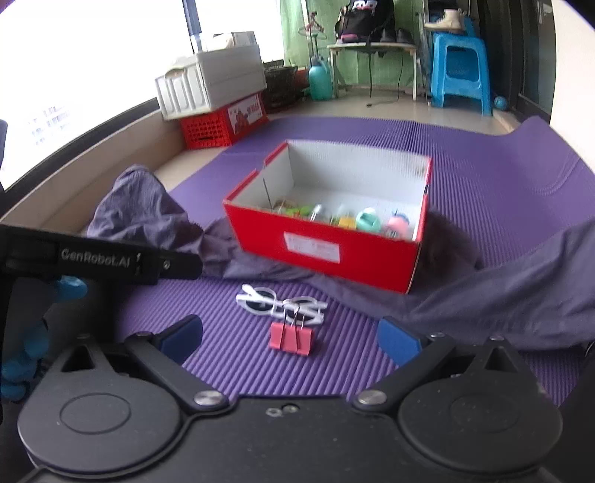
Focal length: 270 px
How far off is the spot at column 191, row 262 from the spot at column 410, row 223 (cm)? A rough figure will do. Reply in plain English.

They're about 38 cm apart.

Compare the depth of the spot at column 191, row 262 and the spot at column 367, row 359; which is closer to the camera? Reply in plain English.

Going with the spot at column 191, row 262.

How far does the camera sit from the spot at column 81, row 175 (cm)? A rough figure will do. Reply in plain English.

Looks like 68 cm.

